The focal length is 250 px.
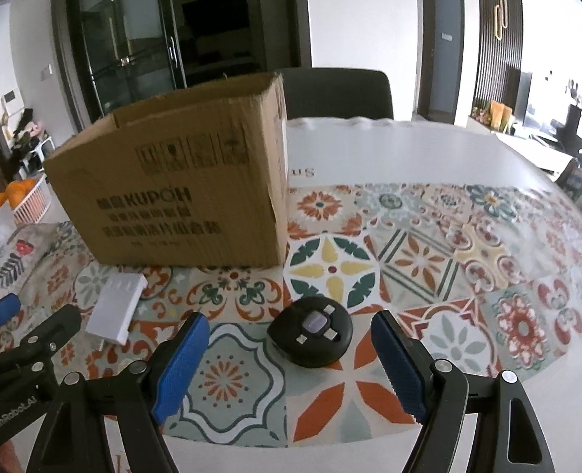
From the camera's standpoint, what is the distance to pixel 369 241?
25.4 centimetres

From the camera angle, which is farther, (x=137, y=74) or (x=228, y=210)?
(x=137, y=74)

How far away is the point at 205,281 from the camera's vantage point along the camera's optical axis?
0.759 ft

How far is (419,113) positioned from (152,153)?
3820 mm

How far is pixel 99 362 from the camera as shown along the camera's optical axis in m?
0.164

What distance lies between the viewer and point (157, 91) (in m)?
1.227

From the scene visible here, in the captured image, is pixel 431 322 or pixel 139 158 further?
pixel 431 322

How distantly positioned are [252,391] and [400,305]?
137 millimetres

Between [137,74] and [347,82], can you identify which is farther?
[137,74]

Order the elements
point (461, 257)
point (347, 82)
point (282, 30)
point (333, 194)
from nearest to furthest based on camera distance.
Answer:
1. point (461, 257)
2. point (333, 194)
3. point (347, 82)
4. point (282, 30)

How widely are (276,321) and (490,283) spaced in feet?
0.711

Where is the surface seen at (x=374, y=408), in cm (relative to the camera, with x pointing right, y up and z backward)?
(5.7, -11.6, -13.8)

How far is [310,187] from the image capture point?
0.334 meters

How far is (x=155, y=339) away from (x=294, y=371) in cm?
12.3

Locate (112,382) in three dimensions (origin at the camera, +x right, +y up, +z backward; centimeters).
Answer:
(-6.0, -4.8, -5.9)

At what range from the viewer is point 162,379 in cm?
6.5

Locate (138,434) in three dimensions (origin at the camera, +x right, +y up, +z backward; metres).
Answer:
(-0.040, -0.051, -0.042)

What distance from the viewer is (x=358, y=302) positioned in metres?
0.204

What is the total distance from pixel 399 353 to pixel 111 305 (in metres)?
0.242

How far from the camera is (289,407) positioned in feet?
0.475

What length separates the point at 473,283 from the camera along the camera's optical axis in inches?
7.95

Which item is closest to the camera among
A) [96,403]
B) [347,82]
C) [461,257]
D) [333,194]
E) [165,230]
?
[96,403]

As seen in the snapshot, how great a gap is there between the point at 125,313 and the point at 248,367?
4.86 inches
